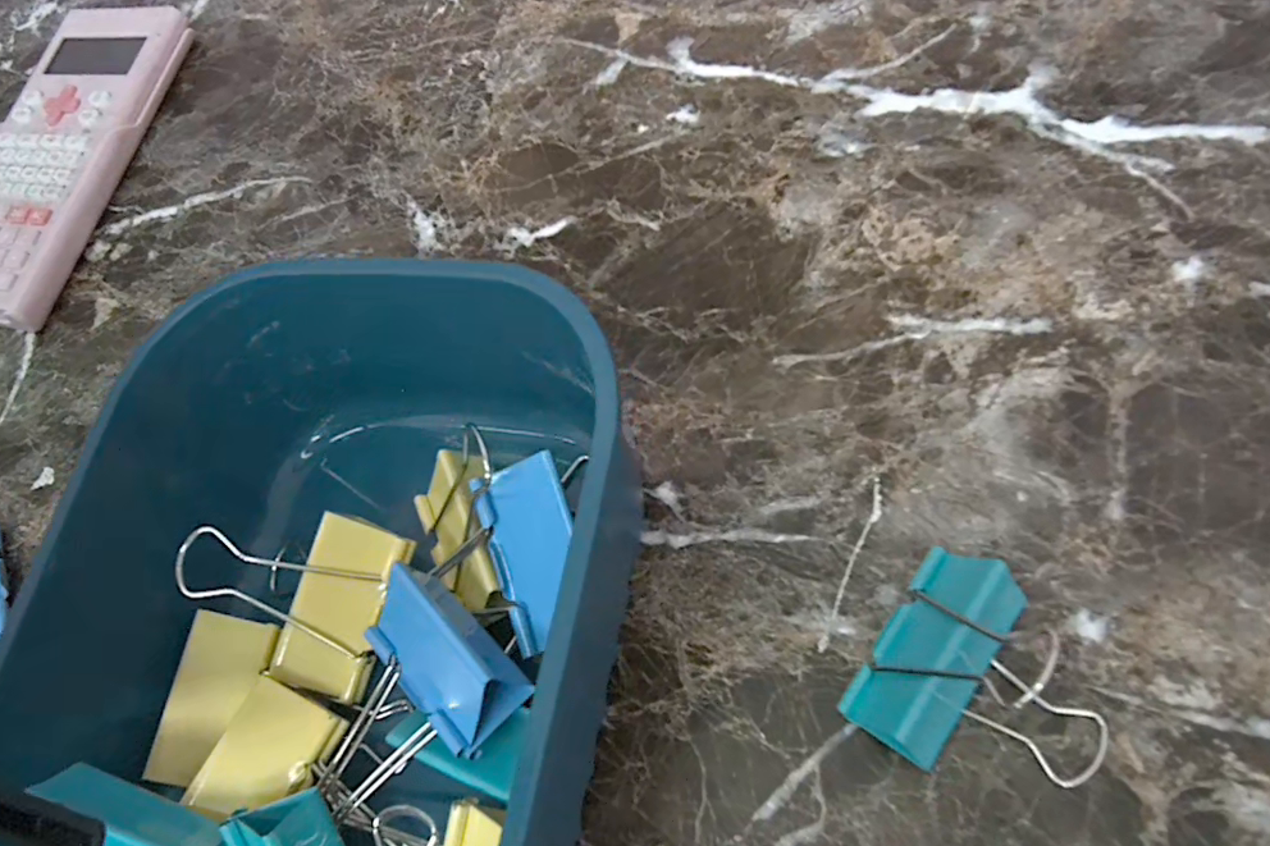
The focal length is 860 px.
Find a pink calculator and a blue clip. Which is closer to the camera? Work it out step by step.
Pink calculator: pixel (16, 228), depth ≈ 38.4 cm
Blue clip: pixel (467, 686), depth ≈ 22.7 cm
Comparison: 22.7 < 38.4
Closer to the camera: blue clip
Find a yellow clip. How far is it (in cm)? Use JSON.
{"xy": [229, 644], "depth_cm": 27.2}
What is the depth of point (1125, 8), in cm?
28.8
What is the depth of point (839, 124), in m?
0.30
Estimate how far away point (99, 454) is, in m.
0.25
